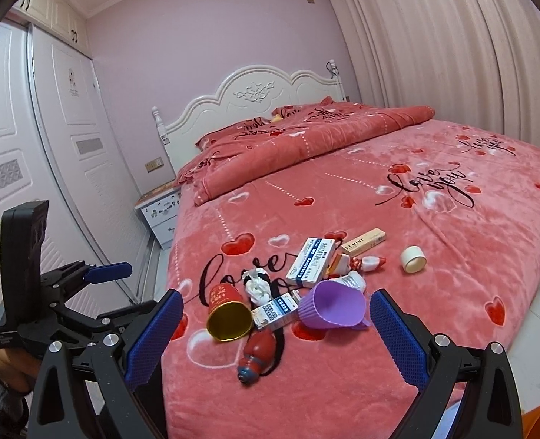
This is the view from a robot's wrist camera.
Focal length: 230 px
**Question:** Check whether pixel (163, 114) lies at a greater depth than pixel (324, 287).
**Answer:** yes

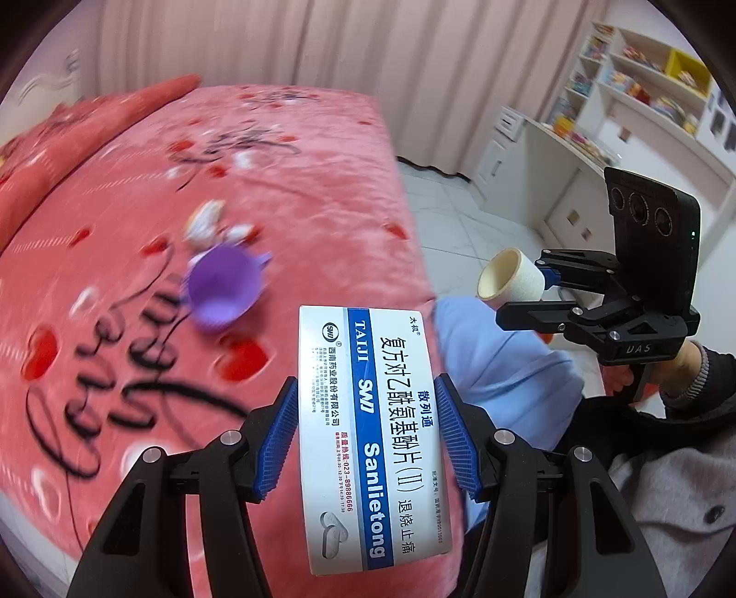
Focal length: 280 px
**Question:** Check whether pixel (546, 183) lies at a greater depth than pixel (554, 273).
**Answer:** yes

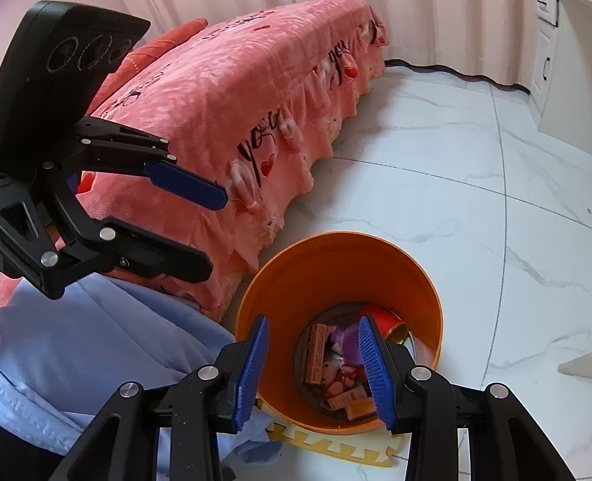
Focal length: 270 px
**Question:** Check whether pixel (235, 99) lies at a greater depth than pixel (174, 347).
**Answer:** yes

